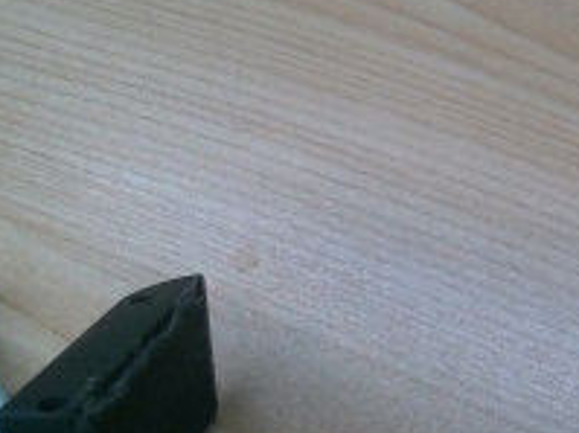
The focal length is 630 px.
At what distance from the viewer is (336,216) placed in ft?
0.396

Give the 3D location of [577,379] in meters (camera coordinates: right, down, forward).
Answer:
(0.047, 0.027, 0.096)

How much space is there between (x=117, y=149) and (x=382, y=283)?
0.204ft

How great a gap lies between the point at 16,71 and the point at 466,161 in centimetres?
10.2

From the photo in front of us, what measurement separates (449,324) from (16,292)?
3.05 inches

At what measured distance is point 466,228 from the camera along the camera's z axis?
4.52 inches

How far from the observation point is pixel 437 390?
100 millimetres

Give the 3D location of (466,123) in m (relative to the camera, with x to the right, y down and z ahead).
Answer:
(0.037, -0.019, 0.128)

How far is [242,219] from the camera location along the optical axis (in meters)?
0.124

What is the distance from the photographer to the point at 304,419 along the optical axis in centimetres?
10.1

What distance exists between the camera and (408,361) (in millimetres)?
103

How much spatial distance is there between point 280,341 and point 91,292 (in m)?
0.036

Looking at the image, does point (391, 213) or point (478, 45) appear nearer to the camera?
point (391, 213)

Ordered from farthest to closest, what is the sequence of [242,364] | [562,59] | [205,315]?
[562,59]
[242,364]
[205,315]

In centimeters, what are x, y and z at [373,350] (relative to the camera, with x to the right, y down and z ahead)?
(1.4, 2.3, 10.5)

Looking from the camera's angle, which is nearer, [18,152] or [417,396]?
[417,396]

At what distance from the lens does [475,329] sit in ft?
0.341

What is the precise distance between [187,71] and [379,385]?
83mm

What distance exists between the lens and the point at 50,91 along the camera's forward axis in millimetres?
150

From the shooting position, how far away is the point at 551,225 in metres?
0.112

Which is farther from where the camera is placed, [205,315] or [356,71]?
[356,71]

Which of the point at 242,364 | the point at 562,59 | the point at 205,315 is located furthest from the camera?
the point at 562,59

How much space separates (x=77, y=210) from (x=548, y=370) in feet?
0.303
